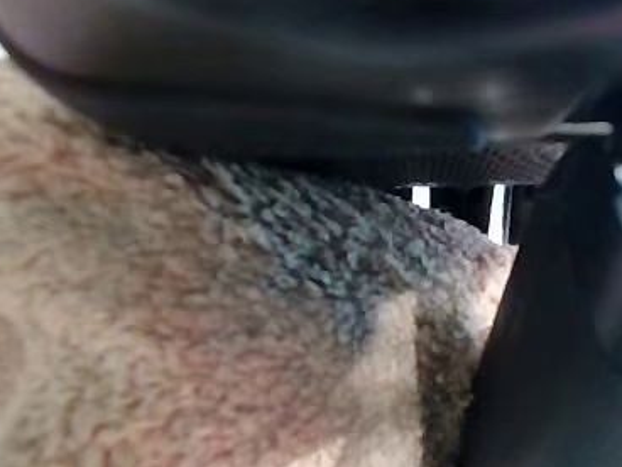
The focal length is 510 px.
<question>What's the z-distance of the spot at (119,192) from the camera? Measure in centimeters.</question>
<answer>6.9</answer>
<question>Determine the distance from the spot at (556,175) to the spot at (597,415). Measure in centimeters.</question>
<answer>3.0</answer>
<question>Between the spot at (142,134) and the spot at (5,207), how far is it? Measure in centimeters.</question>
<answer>1.7</answer>
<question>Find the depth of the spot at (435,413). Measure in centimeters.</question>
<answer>7.2</answer>
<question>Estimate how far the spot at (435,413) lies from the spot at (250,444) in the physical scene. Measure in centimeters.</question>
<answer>2.7</answer>
